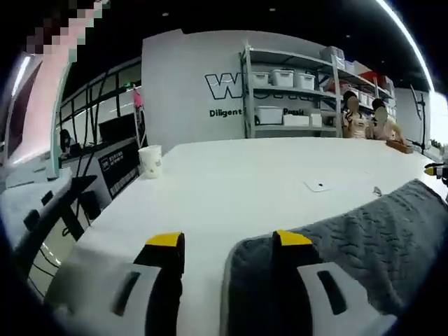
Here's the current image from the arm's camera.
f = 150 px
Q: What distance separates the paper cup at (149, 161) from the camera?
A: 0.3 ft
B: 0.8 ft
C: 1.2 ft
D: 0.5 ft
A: C
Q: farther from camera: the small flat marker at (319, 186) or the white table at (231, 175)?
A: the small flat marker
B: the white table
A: B
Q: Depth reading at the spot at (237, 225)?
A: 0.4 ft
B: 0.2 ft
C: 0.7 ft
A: C
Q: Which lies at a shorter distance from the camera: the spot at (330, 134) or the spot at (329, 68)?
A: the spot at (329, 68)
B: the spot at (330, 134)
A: A
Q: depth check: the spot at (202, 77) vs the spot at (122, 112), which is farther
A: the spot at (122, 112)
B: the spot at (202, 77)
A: A
